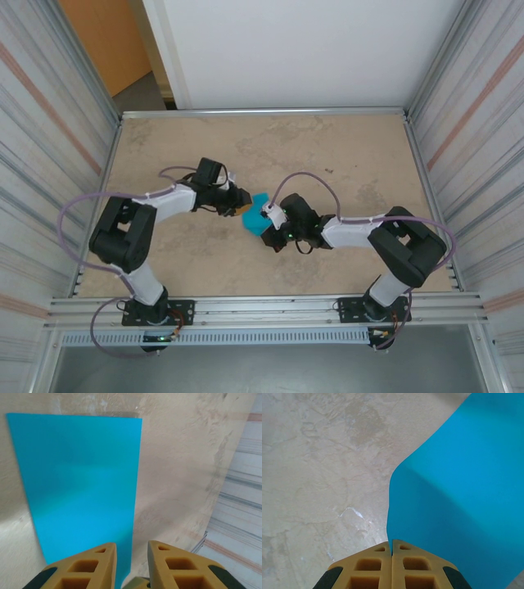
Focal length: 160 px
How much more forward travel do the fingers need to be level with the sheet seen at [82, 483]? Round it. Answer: 4 cm
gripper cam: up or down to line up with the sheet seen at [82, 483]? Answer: Up
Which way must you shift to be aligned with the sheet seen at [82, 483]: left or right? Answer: Left
